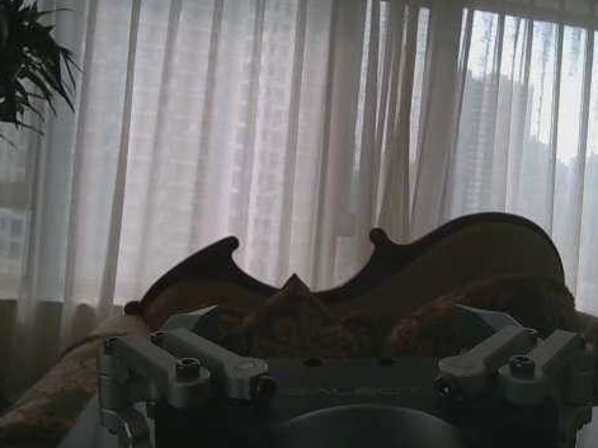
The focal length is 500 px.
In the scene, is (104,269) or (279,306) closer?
(279,306)

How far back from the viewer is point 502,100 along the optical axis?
254.9 centimetres

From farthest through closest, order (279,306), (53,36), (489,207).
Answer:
(489,207)
(53,36)
(279,306)

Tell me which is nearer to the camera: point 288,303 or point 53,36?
point 288,303

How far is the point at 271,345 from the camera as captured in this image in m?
1.453

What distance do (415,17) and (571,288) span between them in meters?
1.645

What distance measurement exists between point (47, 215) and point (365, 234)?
1.473 m

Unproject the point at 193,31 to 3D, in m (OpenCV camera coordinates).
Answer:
(-0.494, -0.906, 2.295)

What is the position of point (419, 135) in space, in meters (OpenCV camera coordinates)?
(0.612, -0.454, 2.494)

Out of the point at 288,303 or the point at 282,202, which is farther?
the point at 282,202

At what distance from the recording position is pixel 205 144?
2.331 metres

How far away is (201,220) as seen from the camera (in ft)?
7.704

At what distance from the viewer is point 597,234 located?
103.92 inches

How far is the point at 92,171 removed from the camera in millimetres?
2268

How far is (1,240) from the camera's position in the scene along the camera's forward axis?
7.408 ft

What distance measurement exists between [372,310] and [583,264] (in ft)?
5.071

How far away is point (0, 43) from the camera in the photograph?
146.9 cm

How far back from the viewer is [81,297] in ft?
7.528

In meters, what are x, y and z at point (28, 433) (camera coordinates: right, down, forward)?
(-0.452, 0.350, 0.853)

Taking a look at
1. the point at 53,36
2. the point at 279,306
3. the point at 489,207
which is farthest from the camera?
the point at 489,207

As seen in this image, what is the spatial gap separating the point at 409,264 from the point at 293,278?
507 mm

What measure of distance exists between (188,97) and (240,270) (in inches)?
37.69

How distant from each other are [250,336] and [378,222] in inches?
46.27
